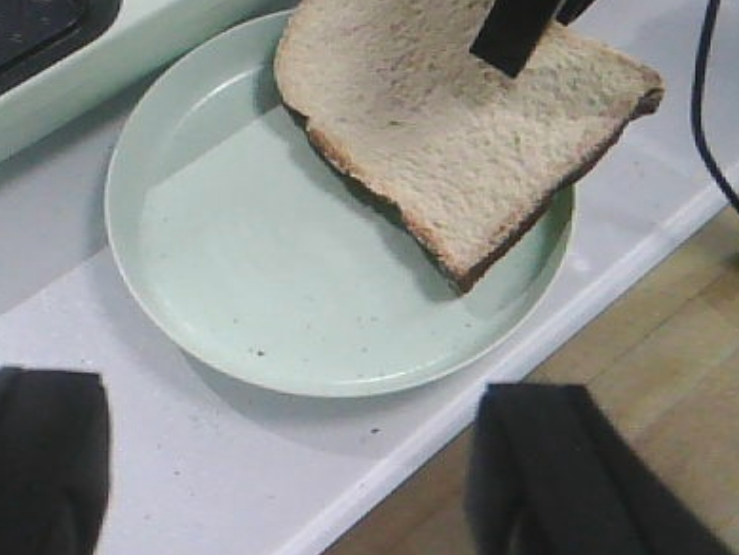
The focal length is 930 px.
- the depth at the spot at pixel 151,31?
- approx. 365 millimeters
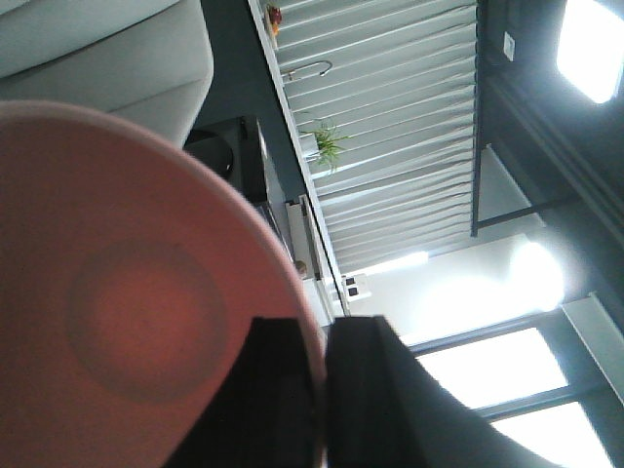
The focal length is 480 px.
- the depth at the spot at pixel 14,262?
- approx. 148 millimeters
